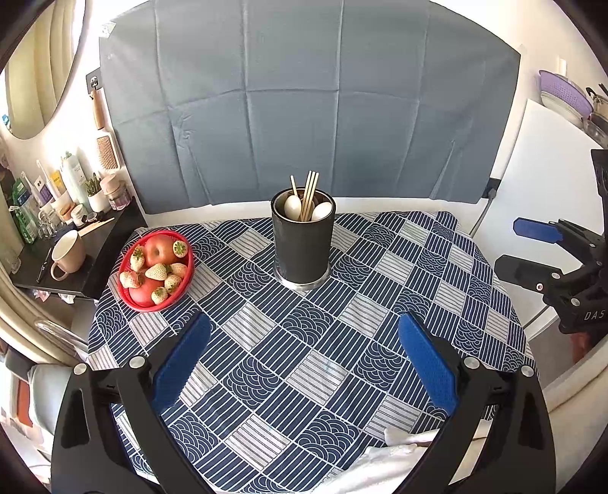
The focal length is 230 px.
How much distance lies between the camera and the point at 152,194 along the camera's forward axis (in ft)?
1.877

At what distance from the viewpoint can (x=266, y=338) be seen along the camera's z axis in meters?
0.377

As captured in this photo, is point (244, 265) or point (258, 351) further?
point (244, 265)

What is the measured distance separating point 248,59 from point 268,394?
629mm

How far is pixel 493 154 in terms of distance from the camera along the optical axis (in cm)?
54.6

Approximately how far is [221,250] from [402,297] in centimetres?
41.0

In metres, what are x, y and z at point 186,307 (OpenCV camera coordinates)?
(-0.227, 0.119, 0.406)

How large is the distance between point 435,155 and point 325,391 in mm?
648

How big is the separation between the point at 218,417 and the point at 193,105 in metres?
0.614

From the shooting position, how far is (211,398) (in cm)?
29.4

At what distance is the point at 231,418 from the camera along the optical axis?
275 mm

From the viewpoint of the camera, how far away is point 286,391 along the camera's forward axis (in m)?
0.313

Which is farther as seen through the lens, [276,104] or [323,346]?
[276,104]

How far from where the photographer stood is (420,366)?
8.4 centimetres

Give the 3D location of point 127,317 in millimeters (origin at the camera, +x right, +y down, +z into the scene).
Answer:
(-370, 148, 375)

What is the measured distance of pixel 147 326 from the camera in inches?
14.45
